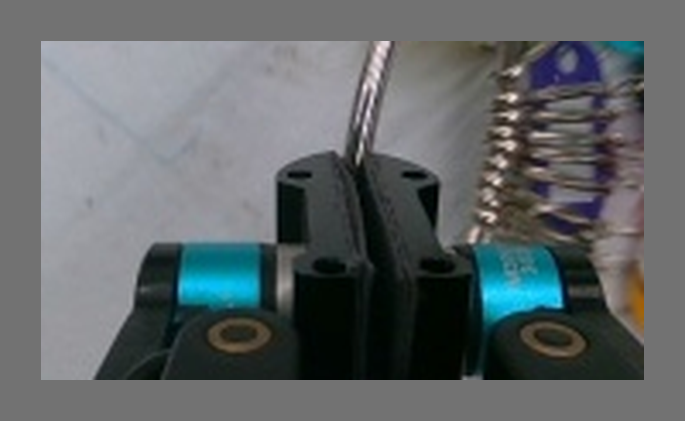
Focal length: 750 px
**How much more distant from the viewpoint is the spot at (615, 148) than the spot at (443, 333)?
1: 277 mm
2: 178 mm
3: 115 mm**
3

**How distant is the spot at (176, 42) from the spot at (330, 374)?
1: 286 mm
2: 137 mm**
2

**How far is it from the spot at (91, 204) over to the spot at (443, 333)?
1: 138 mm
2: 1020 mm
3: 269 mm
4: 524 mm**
1

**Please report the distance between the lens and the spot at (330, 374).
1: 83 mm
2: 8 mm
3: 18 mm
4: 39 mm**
1

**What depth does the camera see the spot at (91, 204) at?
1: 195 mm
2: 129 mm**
1

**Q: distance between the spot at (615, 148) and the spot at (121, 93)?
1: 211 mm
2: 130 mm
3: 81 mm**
2

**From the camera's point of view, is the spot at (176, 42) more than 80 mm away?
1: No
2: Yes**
2

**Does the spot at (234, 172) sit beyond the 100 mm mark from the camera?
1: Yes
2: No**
1

